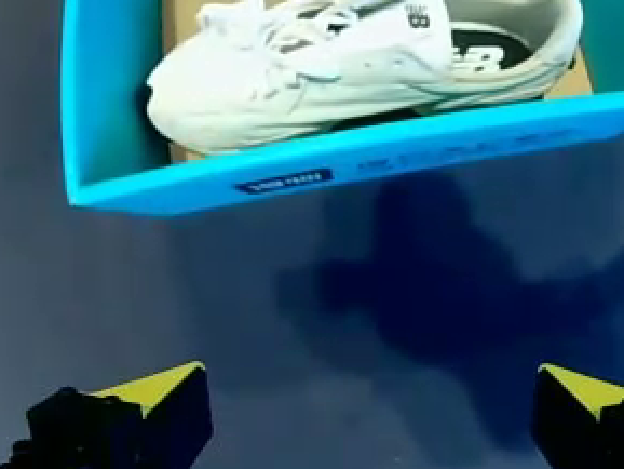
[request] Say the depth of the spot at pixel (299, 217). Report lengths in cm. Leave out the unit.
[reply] 34.1
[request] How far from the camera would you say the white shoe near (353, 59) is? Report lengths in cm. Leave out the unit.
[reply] 22.9
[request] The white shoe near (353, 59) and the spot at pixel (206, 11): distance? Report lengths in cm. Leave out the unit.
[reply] 9.5
